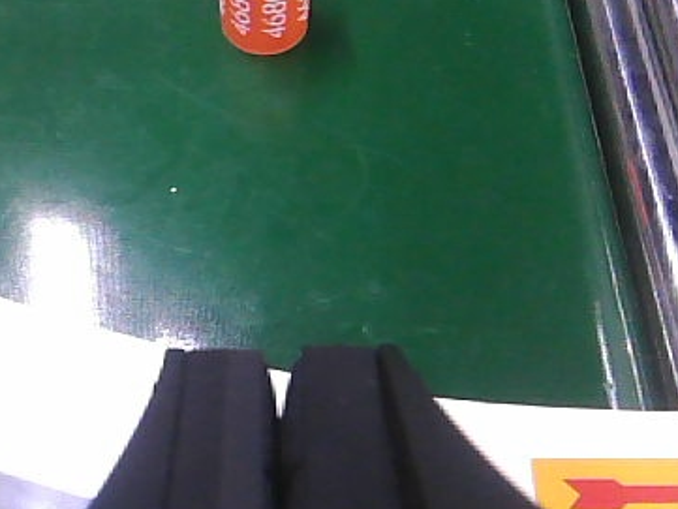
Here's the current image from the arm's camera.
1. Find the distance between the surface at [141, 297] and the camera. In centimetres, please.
Somewhere near 39.2 centimetres.
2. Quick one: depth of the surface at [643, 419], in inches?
Roughly 13.1 inches from the viewpoint.
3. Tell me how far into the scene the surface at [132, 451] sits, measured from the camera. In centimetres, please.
Maybe 9.1 centimetres.
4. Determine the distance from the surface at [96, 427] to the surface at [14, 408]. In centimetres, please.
About 3.0 centimetres, straight-line.
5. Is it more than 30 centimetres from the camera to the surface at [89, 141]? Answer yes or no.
Yes
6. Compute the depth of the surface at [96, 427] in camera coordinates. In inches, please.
It's roughly 12.6 inches from the lens.
